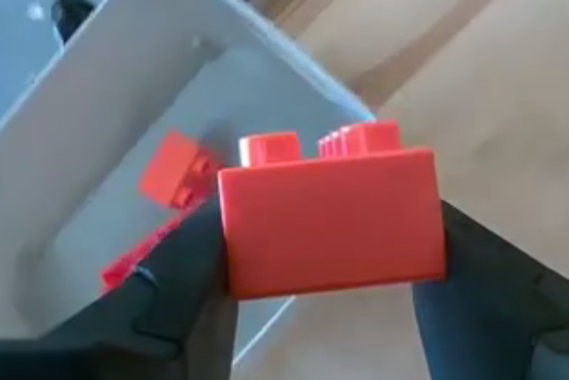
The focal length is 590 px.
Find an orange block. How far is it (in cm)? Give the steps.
Position in the image: (333, 220)
Edges: (222, 220), (439, 197)
Size in pixels = √((439 - 222)² + (220 - 197)²) = 218 px
Physical size ≈ 3.2 cm
Depth = focal length × physical size / size in pixels = 590 × 3.2 / 218 = 8.7 cm
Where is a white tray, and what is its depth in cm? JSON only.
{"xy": [13, 211], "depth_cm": 28.9}
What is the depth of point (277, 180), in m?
0.086
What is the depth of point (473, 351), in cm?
7.6
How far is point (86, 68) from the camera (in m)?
0.261
